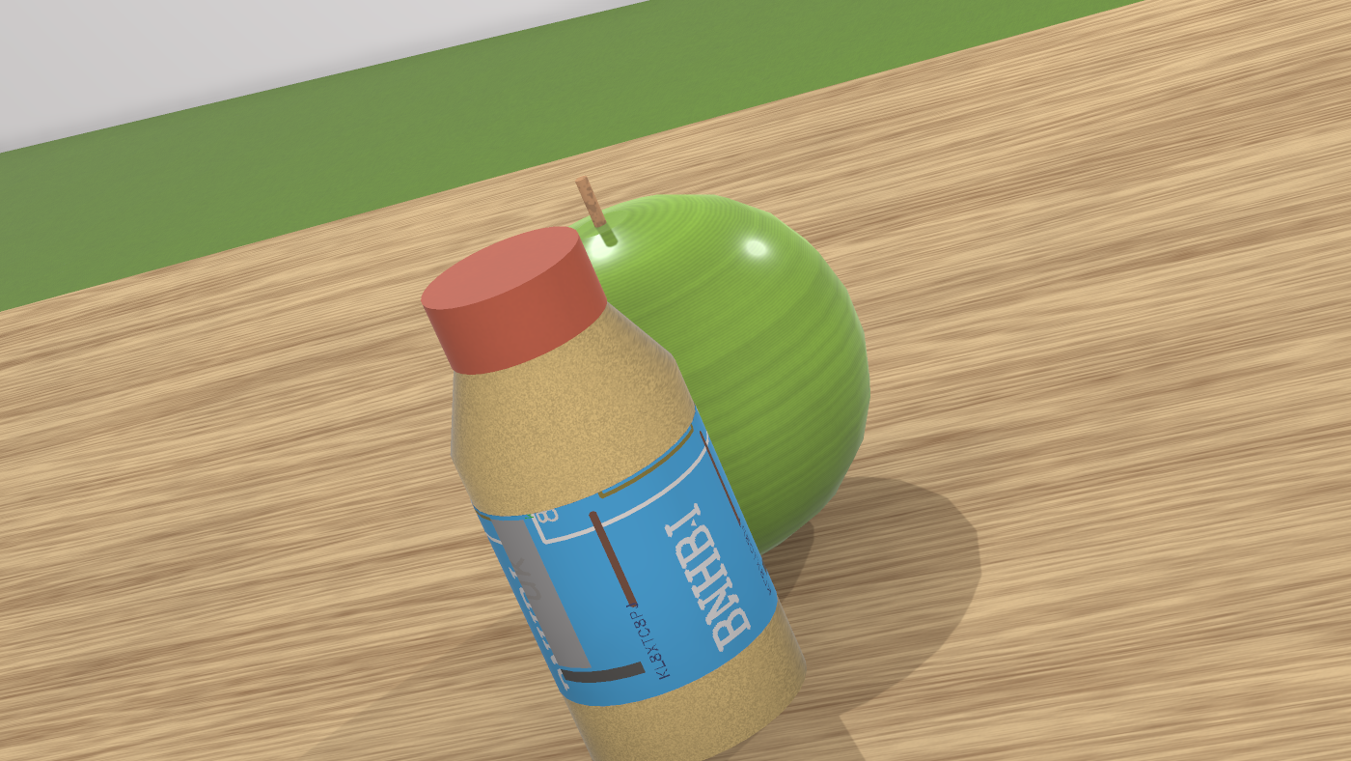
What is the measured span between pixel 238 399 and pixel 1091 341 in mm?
287

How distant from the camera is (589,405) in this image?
52.7cm

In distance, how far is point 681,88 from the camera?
14.933ft

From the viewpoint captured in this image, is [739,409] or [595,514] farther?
[739,409]

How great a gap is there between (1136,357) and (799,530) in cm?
7.9

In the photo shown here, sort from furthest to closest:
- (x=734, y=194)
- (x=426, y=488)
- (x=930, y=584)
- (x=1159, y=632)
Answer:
(x=734, y=194), (x=426, y=488), (x=930, y=584), (x=1159, y=632)

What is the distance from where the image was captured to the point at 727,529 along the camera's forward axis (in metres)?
0.55

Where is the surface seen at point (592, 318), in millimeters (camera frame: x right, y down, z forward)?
(-14, -11, 531)

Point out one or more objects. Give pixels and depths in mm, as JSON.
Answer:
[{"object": "bottle", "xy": [608, 508], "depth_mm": 530}]

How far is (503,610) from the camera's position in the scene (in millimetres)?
643

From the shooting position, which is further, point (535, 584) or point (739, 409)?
point (739, 409)

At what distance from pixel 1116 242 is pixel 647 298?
15.6cm

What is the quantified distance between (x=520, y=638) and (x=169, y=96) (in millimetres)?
5273

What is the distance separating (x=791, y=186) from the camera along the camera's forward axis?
0.82 metres

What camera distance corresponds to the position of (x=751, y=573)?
0.55 m

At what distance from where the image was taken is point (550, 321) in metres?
0.53

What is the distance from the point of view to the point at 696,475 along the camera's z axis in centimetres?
53.9

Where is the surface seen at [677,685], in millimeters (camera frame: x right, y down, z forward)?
(0, 54, 542)
